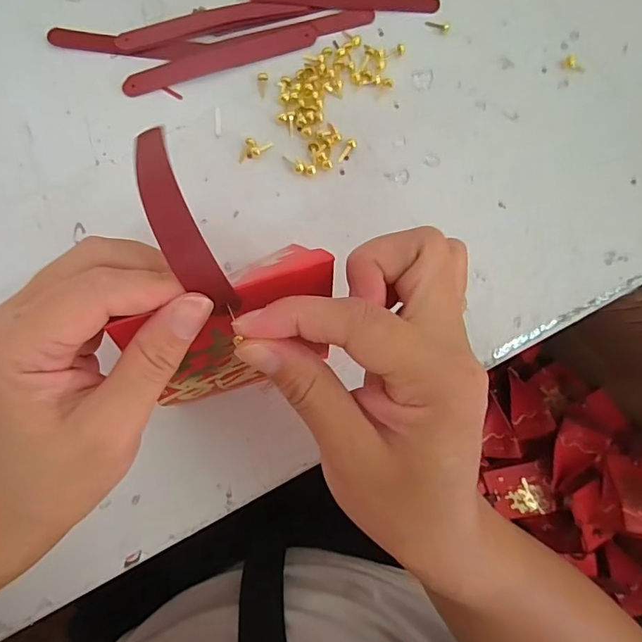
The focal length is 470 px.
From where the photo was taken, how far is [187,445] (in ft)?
0.84

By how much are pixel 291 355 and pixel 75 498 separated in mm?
85

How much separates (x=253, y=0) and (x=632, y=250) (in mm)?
290

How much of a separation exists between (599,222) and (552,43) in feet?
0.43

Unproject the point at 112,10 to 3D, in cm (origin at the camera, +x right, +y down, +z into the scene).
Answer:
(-14.2, -21.1, 28.2)

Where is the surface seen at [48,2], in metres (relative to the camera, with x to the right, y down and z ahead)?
(-0.187, -0.219, 0.278)

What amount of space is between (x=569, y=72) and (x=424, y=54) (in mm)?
96

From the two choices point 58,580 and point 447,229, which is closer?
point 58,580

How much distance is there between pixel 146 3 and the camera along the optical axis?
289mm

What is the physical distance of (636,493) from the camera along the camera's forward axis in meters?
0.80

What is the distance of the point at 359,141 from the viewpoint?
0.30 m

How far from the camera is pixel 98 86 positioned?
274 millimetres

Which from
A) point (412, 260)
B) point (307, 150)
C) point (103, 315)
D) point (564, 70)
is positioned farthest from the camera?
point (564, 70)

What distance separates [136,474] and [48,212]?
0.541ft

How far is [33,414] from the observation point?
0.14 m

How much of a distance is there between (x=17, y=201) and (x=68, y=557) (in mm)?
205

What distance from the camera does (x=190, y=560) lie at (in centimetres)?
45.5

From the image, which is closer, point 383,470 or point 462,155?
point 383,470

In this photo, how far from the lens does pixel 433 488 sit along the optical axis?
158 mm

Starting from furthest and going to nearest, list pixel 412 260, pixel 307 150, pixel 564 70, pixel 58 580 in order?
1. pixel 564 70
2. pixel 307 150
3. pixel 58 580
4. pixel 412 260

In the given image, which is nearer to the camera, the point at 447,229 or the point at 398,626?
the point at 447,229

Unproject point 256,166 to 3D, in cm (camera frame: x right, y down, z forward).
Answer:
(-4.2, -9.8, 28.3)

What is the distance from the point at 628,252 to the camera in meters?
0.31
